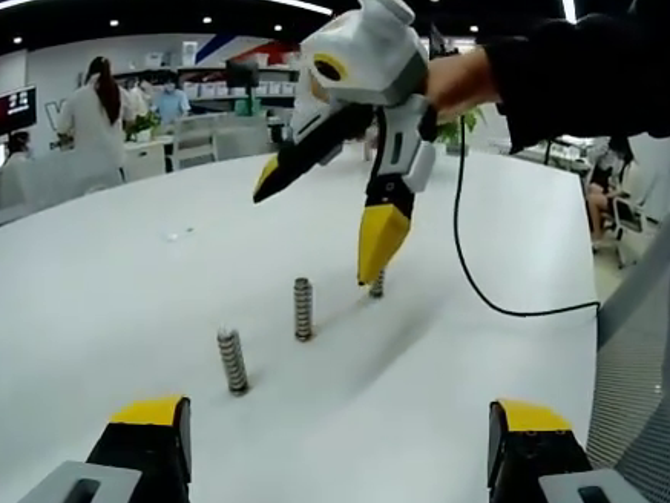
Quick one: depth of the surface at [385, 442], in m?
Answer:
0.184
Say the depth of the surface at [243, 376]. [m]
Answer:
0.222
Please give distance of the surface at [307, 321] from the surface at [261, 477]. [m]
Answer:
0.141
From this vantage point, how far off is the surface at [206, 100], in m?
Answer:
4.621
